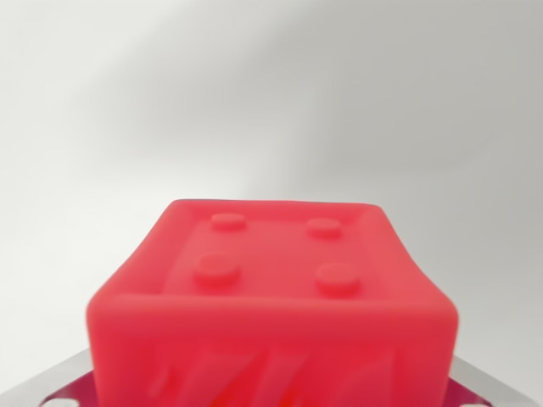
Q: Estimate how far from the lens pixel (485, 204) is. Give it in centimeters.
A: 19.1cm
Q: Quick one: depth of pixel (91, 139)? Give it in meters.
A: 0.181m
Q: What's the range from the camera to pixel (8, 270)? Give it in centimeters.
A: 19.9cm
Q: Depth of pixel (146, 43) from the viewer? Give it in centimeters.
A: 17.0cm
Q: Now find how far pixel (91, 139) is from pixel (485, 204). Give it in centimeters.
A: 17.2cm
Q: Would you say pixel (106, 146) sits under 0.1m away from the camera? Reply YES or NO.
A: NO
